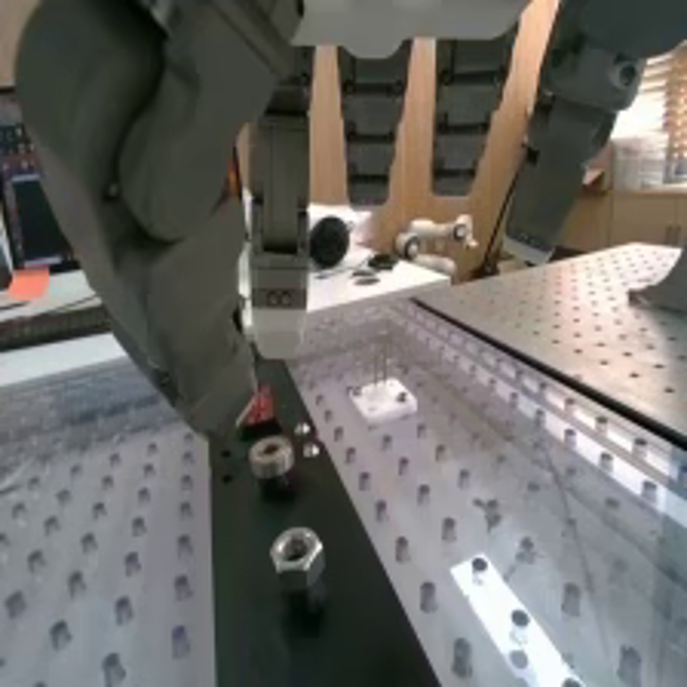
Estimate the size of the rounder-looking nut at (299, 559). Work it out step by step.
Physical span ≈ 1.9 cm
Edge pixels: (274, 559), (323, 559)
Apparent span = 323 − 274 = 49 px
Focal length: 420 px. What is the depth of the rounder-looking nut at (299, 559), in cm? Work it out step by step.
Depth = focal length × physical span / apparent span = 420 × 1.9 / 49 = 16.3 cm
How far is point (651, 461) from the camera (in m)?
0.223
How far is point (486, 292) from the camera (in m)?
0.524
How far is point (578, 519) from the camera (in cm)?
19.5
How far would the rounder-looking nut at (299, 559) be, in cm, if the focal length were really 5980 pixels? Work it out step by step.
Depth = focal length × physical span / apparent span = 5980 × 1.9 / 49 = 231.9 cm
